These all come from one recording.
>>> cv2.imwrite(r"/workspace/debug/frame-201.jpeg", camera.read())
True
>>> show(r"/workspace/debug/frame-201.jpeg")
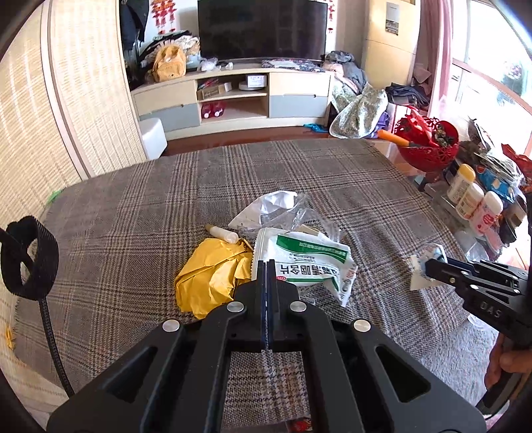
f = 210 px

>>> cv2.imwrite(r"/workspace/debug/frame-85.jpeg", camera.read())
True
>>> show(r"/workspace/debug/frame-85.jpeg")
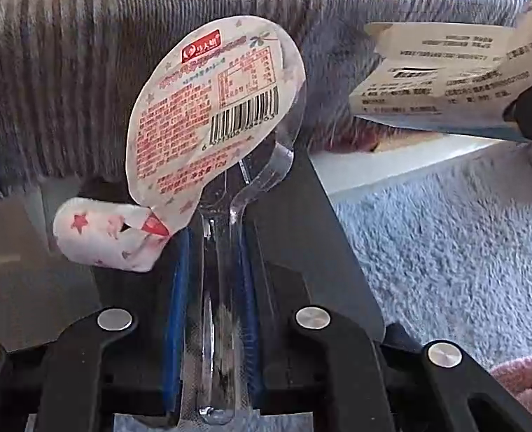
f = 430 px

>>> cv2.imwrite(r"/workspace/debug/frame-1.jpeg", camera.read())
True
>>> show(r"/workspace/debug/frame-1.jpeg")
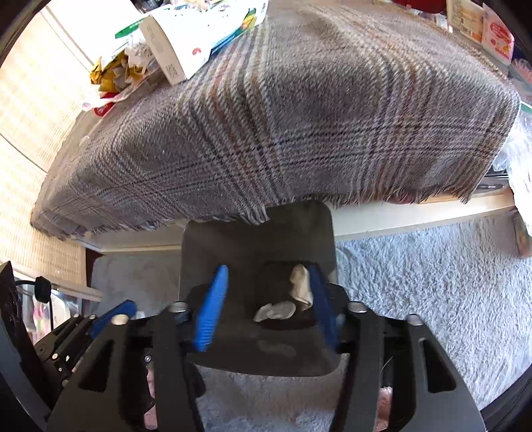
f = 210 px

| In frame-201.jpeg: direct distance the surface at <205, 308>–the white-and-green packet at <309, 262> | 108 mm |
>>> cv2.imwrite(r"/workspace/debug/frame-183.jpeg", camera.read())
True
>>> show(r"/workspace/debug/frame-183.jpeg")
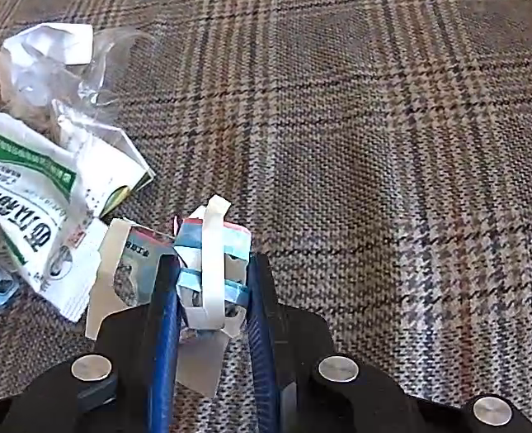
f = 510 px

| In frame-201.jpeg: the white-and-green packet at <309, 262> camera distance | 199 mm |
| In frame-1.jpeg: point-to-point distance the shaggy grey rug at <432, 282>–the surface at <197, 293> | 473 mm |
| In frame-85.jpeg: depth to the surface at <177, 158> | 117 mm |
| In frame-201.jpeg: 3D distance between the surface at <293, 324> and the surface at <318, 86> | 1576 mm |
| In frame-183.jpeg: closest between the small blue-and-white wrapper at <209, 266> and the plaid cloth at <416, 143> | The small blue-and-white wrapper |
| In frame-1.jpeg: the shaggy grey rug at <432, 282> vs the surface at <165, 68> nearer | The surface at <165, 68> |
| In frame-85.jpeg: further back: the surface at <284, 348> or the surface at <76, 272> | The surface at <76, 272> |
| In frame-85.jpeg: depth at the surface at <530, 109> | 122 mm |
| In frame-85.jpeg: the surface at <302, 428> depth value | 484 mm |
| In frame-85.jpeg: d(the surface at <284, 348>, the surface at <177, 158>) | 62 mm |
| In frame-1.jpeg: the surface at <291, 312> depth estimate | 193 mm |
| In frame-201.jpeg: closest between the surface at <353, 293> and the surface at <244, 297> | The surface at <244, 297> |
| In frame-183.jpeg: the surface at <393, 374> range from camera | 192 mm |
